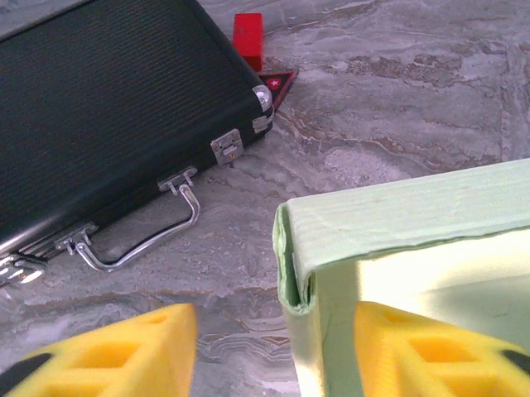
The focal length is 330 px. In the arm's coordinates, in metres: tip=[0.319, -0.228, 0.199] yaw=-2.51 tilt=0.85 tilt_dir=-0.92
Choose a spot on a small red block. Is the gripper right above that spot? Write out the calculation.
Small red block: pixel (247, 40)
Going straight down, the gripper lands at: (277, 332)
Offset right in the picture: about -0.030 m
Offset up in the picture: about 0.274 m
Picture right, in the arm's axes = (cos(yaw), sin(yaw)) = (cos(-2.51), sin(-2.51)) = (-0.807, -0.590)
Picture up, in the arm's axes = (-sin(yaw), cos(yaw)) = (0.590, -0.807)
Move = offset right * picture right + offset up * picture up = -0.030 * (-0.807, -0.590) + 0.274 * (0.590, -0.807) = (0.186, -0.203) m
Target = tip + move = (0.319, -0.228) + (0.186, -0.203) = (0.505, -0.431) m
Distance to move = sqrt(0.186^2 + (-0.203)^2) = 0.275 m
Lined up (within 0.02 m)? 0.275 >= 0.02, so no
